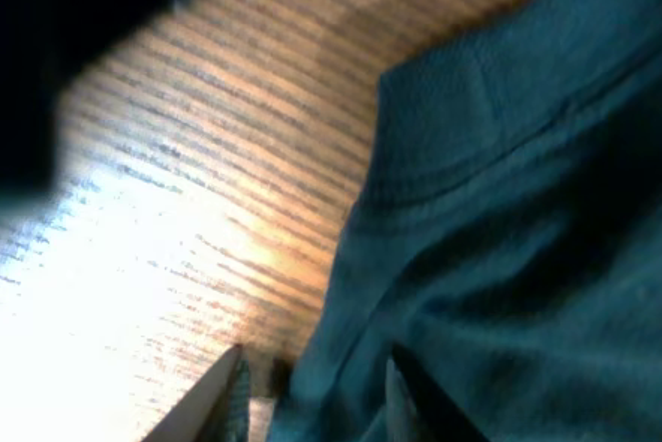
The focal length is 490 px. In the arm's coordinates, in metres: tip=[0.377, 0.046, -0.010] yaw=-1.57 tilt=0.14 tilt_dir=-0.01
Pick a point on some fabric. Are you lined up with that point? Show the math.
Fabric: at (568, 252)
Going straight down, the gripper lands at: (316, 363)
Offset right in the image ≈ 0.049 m
Offset up in the image ≈ 0.023 m
Image right, in the arm's axes = (cos(yaw), sin(yaw)) = (cos(-1.57), sin(-1.57)) = (0.001, -1.000)
Image up, in the arm's axes = (-sin(yaw), cos(yaw)) = (1.000, 0.001)
Move = offset right × image right + offset up × image up = 0.049 × (0.001, -1.000) + 0.023 × (1.000, 0.001) = (0.023, -0.049) m
Goal = tip + move = (0.377, 0.046) + (0.023, -0.049) = (0.400, -0.003) m
Length of the move = √(0.023² + (-0.049)²) = 0.054 m
Lined up (within 0.02 m)? 0.054 ≥ 0.02, so no
